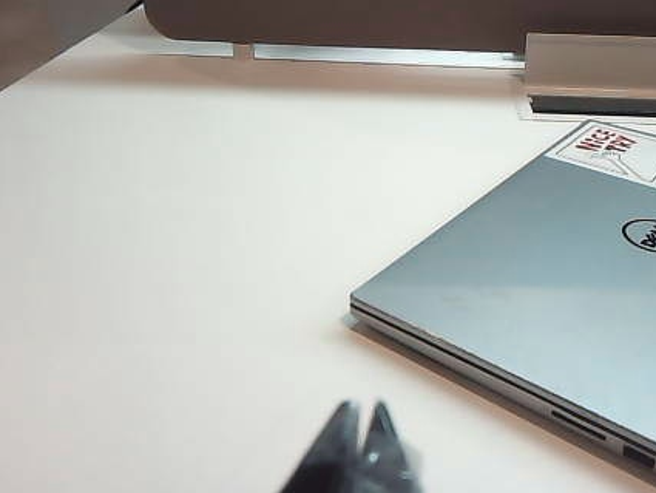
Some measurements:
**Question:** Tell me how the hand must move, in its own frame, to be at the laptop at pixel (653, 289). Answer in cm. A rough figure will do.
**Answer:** 13 cm right; 18 cm down; 24 cm forward.

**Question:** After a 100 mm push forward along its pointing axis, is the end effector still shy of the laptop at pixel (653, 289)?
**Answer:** Yes.

